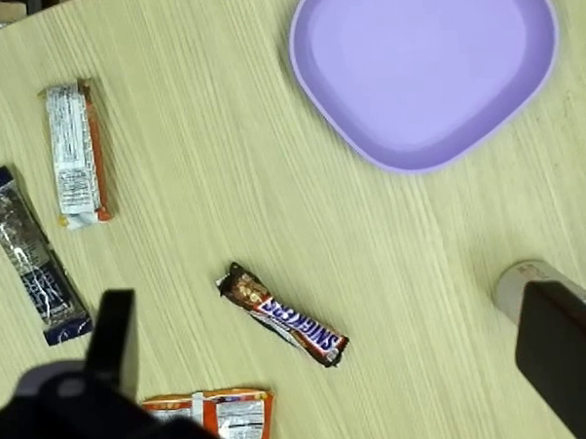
**Question:** When passing the navy-ended snack bar at [28, 255] over to the orange-and-white candy packet at [242, 420], does the object travel rightward in the photo?
**Answer:** Yes

**Question:** Were the photo printed and hung upside down on a wall, which of the navy-ended snack bar at [28, 255] or the white-labelled snack bar at [73, 152] would be seen nearer the floor?
**Answer:** The white-labelled snack bar

**Question:** Going to the navy-ended snack bar at [28, 255] after the orange-and-white candy packet at [242, 420], would the gripper head right or left?
**Answer:** Left

**Question:** Should the camera swing left or right to carry the white-labelled snack bar at [73, 152] away from the centre of the view?
**Answer:** Right

